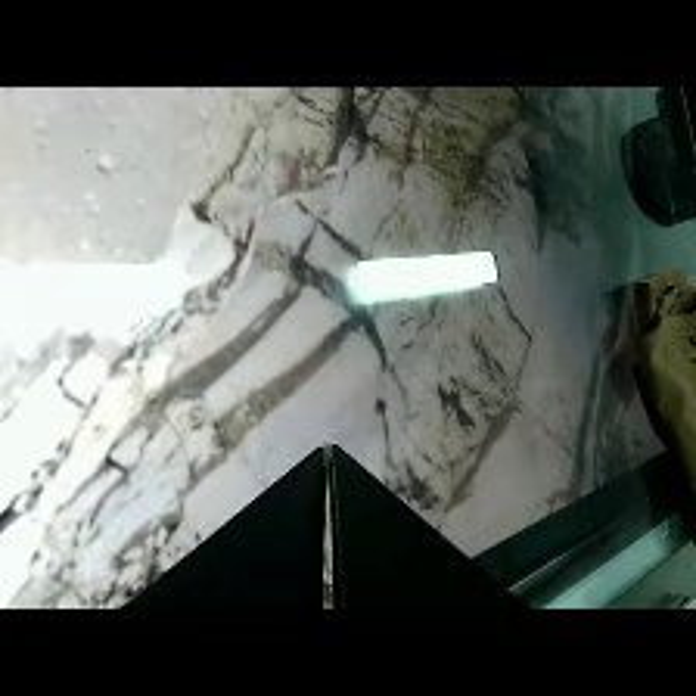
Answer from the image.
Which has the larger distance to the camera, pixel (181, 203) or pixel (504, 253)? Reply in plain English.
Pixel (504, 253) lies farther out.
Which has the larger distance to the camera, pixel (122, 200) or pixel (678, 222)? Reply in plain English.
Pixel (678, 222) lies farther out.
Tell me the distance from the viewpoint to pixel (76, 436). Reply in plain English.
16.0 inches or so.
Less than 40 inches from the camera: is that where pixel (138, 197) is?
Yes
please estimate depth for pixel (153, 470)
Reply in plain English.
About 17.2 inches.
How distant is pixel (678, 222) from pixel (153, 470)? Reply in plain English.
My estimate is 33.5 inches.
